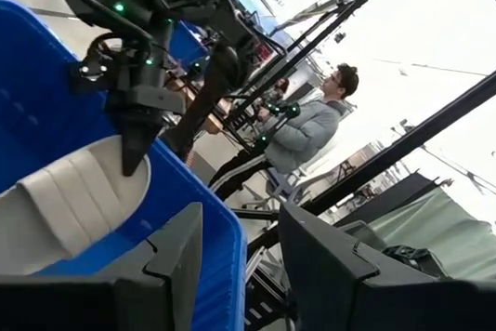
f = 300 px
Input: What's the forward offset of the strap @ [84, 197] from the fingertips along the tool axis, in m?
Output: 0.21
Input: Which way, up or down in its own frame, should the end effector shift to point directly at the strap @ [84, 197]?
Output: down
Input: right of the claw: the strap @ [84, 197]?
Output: no
